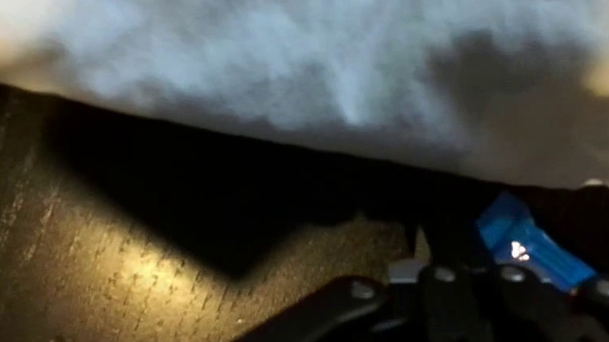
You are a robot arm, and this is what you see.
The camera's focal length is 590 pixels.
1. Between pixel (553, 291) and pixel (394, 237), what's closest to the camera?
pixel (553, 291)
2. Is distance camera to the shiny blue-wrapped candy bar smaller than 10cm? (yes/no)
No.
3. Checking: how far is pixel (402, 53) from my camera right now (centimetres)?
14.1
